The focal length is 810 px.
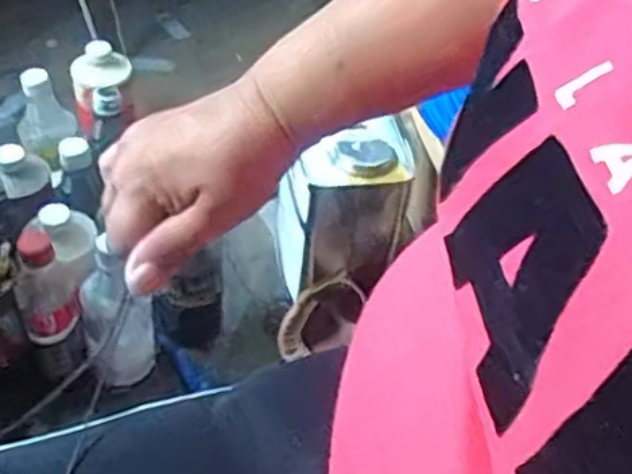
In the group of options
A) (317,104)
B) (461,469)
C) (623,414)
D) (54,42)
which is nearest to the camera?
(623,414)

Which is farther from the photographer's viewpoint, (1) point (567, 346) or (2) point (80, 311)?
(2) point (80, 311)

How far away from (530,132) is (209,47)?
1177mm

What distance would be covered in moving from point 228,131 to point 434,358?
21.2 cm

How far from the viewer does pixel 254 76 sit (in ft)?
1.33

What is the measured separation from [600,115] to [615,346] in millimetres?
49

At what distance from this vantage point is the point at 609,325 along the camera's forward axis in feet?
0.49

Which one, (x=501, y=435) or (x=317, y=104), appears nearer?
(x=501, y=435)

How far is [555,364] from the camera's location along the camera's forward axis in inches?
6.38

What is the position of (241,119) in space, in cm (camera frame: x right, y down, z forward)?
(-3.6, -5.7, 39.3)

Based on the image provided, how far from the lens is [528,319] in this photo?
0.17 metres

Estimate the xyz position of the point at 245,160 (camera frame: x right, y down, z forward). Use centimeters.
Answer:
(-3.4, -3.7, 38.8)

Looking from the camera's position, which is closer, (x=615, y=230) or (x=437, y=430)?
(x=615, y=230)

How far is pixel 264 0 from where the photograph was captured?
1425 mm

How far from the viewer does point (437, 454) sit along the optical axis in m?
0.20

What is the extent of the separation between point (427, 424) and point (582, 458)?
0.187 ft

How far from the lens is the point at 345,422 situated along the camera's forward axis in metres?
0.27

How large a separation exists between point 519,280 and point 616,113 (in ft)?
0.13

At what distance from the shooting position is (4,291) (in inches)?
30.00

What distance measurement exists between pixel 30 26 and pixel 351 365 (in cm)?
117.4

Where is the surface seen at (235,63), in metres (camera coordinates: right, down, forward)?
(-0.129, -0.275, 1.284)

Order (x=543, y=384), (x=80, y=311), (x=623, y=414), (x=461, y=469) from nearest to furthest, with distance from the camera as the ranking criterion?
(x=623, y=414)
(x=543, y=384)
(x=461, y=469)
(x=80, y=311)

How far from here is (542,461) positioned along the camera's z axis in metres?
0.16
